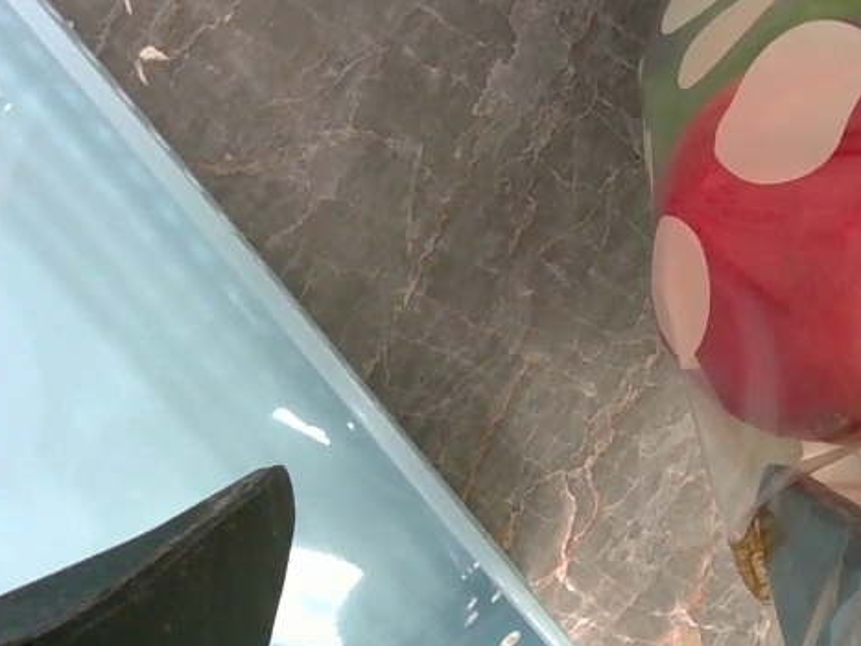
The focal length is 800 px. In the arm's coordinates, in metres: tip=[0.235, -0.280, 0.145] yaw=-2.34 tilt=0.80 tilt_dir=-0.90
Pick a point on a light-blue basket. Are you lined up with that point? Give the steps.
Light-blue basket: at (37, 357)
Going straight down, the gripper lands at: (481, 404)
Error right in the image ≈ -0.145 m
Error up in the image ≈ 0.020 m
Image right, in the arm's axes = (cos(yaw), sin(yaw)) = (cos(-2.34), sin(-2.34)) = (-0.696, -0.718)
Image up, in the arm's axes = (-sin(yaw), cos(yaw)) = (0.718, -0.696)
Move = error right × image right + error up × image up = -0.145 × (-0.696, -0.718) + 0.020 × (0.718, -0.696) = (0.115, 0.090) m
Target = tip + move = (0.235, -0.280) + (0.115, 0.090) = (0.350, -0.190) m
Distance to move = √(0.115² + 0.090²) = 0.146 m
Lined up (within 0.02 m)? 0.146 ≥ 0.02, so no
